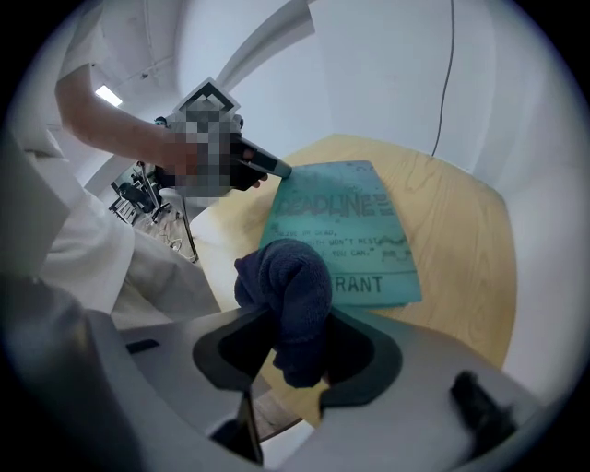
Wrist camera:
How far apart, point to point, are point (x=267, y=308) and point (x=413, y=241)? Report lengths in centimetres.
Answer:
20.8
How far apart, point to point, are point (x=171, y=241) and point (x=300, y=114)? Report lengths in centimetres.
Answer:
289.2
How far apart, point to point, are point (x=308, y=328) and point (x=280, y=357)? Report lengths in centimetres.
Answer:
3.6
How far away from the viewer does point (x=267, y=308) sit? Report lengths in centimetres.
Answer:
8.8
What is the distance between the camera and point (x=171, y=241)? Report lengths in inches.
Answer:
82.7
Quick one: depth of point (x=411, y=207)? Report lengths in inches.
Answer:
7.8
